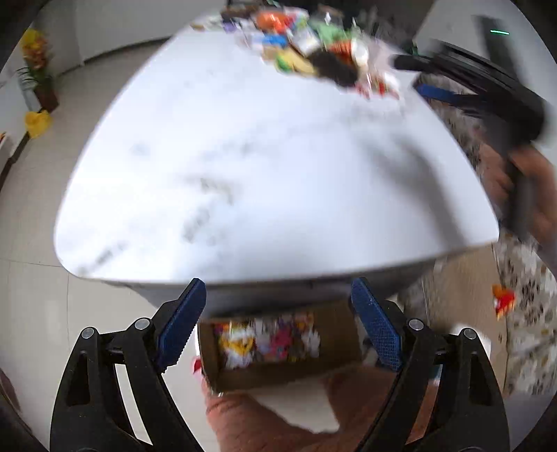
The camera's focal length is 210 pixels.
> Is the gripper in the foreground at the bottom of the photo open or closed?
Open
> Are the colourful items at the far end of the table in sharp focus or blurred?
Blurred
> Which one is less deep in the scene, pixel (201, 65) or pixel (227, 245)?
pixel (227, 245)
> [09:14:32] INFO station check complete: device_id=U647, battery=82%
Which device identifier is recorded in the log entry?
U647
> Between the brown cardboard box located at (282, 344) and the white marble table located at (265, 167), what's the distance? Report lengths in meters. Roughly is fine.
0.67
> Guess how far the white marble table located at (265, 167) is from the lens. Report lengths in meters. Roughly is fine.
0.21
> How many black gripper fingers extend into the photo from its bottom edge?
Two
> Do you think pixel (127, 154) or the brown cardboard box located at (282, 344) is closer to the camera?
pixel (127, 154)
